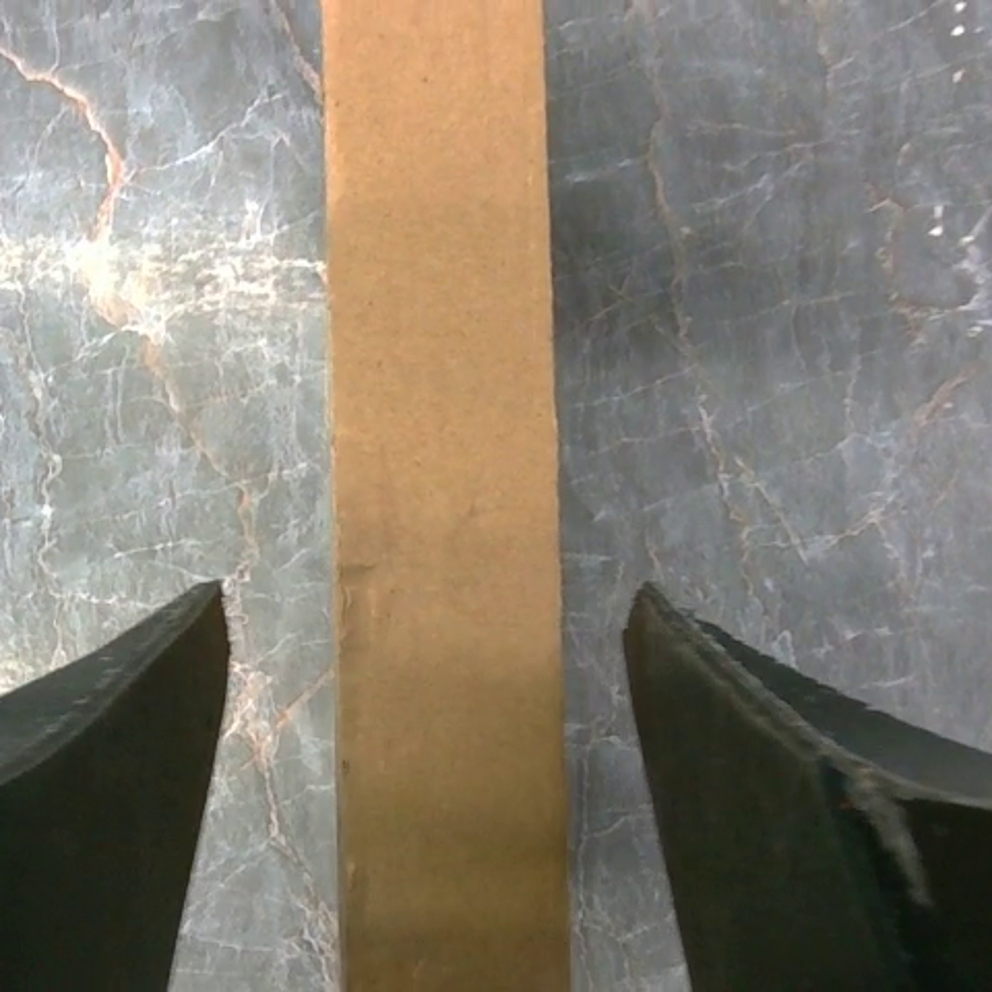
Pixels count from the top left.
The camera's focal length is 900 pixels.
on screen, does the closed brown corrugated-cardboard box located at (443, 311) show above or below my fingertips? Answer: above
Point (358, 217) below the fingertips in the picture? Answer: no
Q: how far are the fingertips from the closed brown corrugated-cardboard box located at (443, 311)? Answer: ~53 mm
